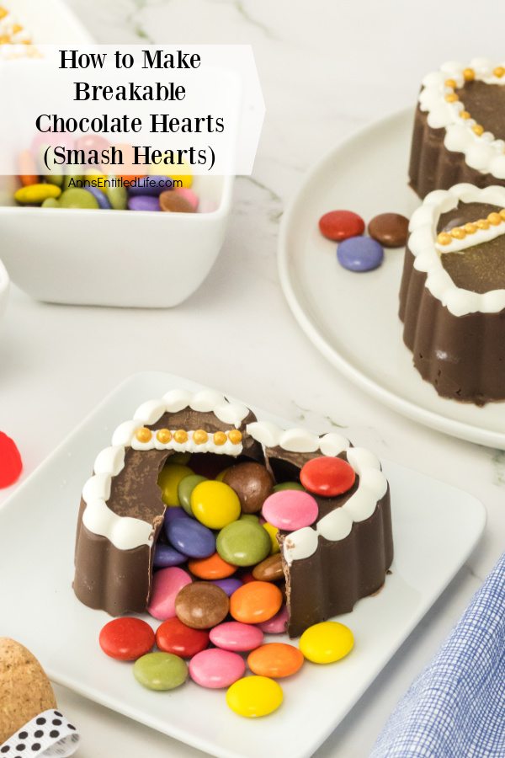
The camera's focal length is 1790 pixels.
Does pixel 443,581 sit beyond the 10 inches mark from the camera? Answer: yes
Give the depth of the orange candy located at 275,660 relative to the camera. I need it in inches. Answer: 18.8 inches
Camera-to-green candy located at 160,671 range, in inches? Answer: 18.7 inches
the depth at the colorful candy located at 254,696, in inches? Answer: 18.5 inches
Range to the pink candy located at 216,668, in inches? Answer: 18.8 inches
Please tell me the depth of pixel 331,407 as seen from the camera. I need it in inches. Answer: 23.0 inches
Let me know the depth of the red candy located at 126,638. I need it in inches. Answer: 19.1 inches
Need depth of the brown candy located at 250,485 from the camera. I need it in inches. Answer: 20.2 inches
